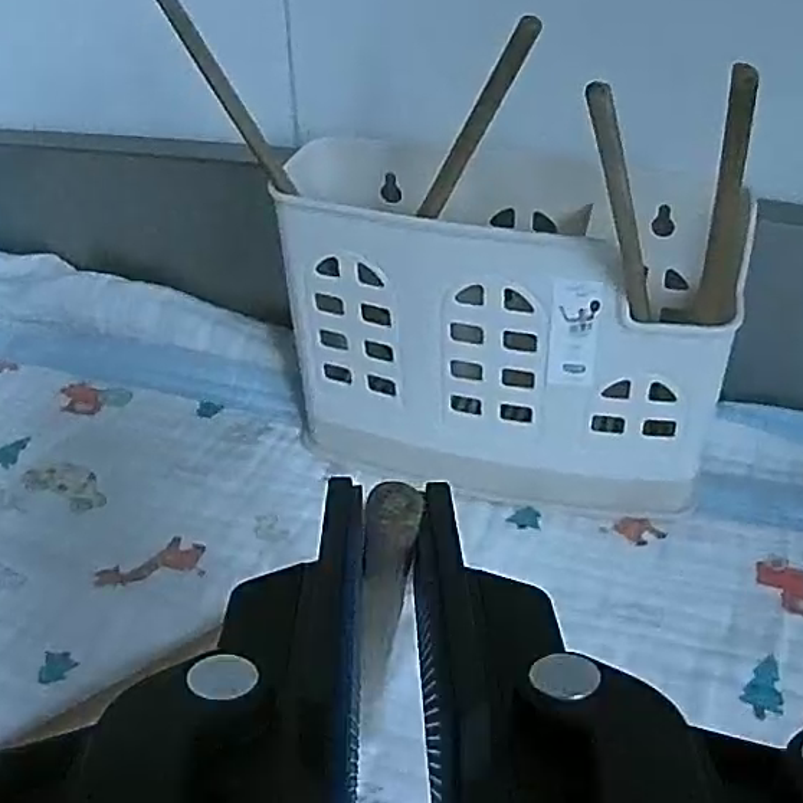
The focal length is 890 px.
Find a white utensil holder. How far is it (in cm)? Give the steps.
Pixel: (478, 354)
Edges: (290, 292), (727, 358)
Size in the image = √((727 − 290)² + (358 − 292)²) = 442 px
True size ≈ 18.4 cm
Distance from the camera = focal length × true size / size in the image = 890 × 18.4 / 442 = 37.0 cm
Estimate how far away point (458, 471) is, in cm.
39.6
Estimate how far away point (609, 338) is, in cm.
33.6
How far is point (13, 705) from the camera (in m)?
0.299
